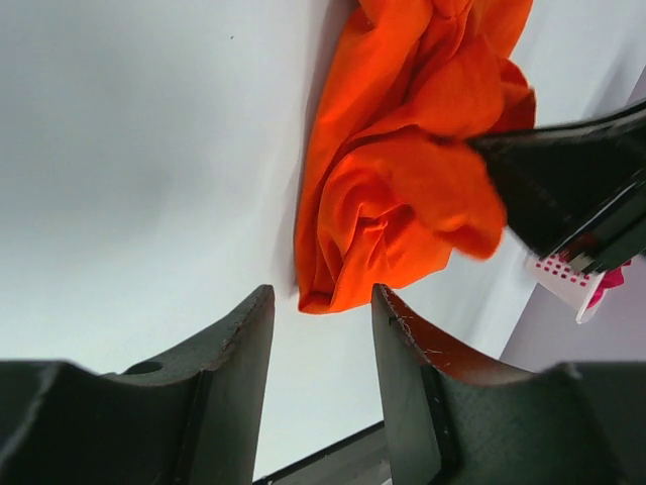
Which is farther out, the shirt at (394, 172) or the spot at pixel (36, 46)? the shirt at (394, 172)
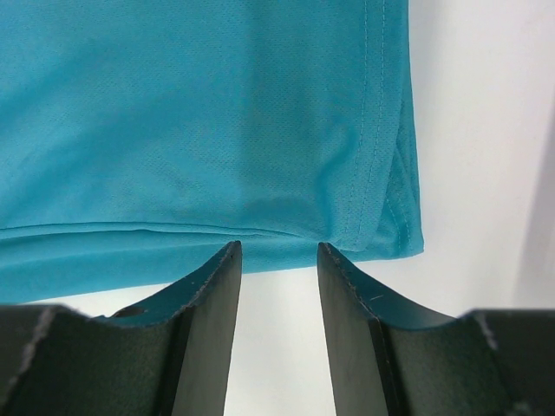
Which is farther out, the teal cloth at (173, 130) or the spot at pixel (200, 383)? the teal cloth at (173, 130)
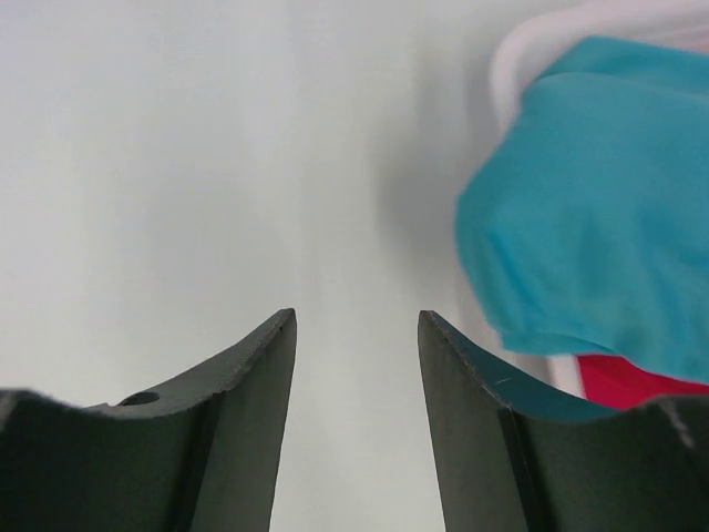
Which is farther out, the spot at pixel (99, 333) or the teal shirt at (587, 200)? the spot at pixel (99, 333)
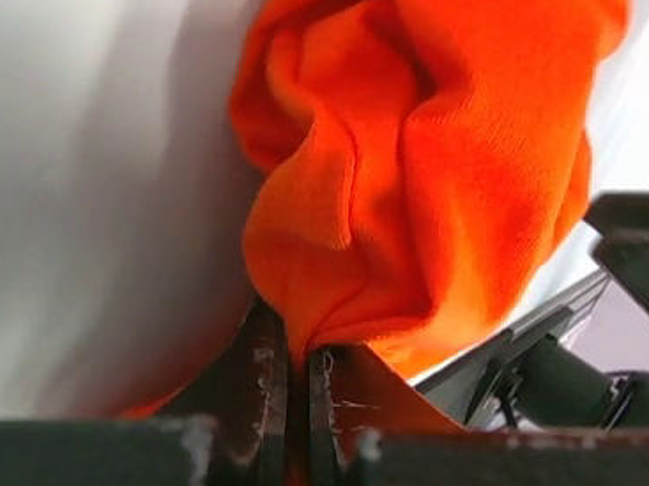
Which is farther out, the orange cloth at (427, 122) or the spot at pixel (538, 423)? the spot at pixel (538, 423)
